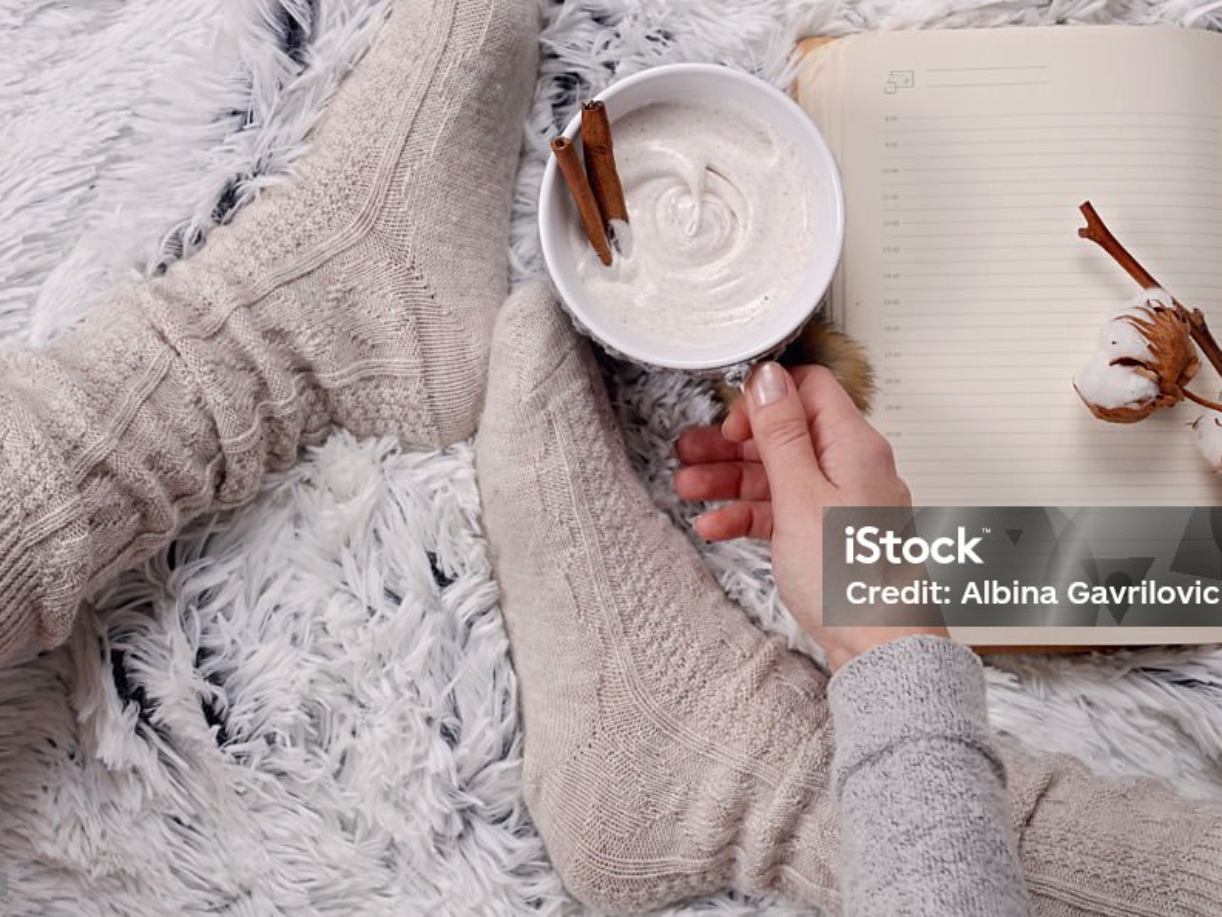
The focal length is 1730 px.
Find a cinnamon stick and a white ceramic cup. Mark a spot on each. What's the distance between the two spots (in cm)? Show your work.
Cinnamon stick: at (583, 196), depth ≈ 61.2 cm
White ceramic cup: at (778, 309), depth ≈ 61.6 cm
Gap in the image plane ≈ 8.0 cm
Depth gap = 61.6 - 61.2 = 0.4 cm
Distance = √(gap in the image plane² + depth gap²) = √(8.0² + 0.4²) = 8.0 cm
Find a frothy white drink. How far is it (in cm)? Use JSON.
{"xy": [699, 224], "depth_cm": 61.7}
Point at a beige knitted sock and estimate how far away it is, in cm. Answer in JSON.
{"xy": [639, 659], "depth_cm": 66.4}
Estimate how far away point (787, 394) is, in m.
0.618
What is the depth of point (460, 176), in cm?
68.7
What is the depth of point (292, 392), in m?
0.659
